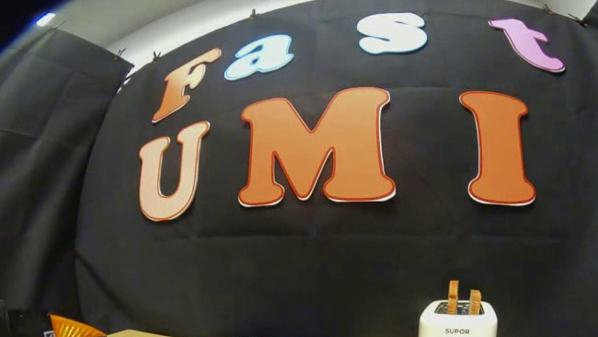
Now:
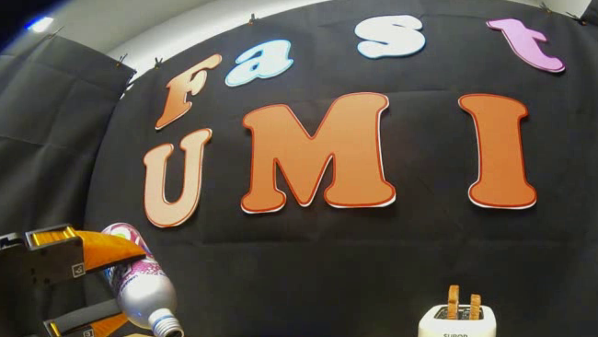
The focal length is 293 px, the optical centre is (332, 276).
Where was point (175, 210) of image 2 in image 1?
[170, 203]
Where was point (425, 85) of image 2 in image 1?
[426, 81]
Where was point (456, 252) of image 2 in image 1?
[455, 248]
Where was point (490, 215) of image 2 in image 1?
[490, 212]
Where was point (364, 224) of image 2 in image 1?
[364, 218]
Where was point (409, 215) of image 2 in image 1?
[409, 210]
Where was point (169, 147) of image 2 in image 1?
[166, 140]
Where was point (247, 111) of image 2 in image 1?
[245, 105]
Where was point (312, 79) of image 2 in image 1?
[313, 74]
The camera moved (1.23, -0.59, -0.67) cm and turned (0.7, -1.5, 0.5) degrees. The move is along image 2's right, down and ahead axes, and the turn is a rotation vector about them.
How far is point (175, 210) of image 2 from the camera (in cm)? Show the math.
Match in image 1: (170, 203)
Lens distortion: too large to triangulate
Depth by eye ~ 78.9 cm
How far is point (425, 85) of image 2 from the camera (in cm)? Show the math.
Match in image 1: (426, 81)
Lens distortion: too large to triangulate
Depth by eye ~ 53.1 cm
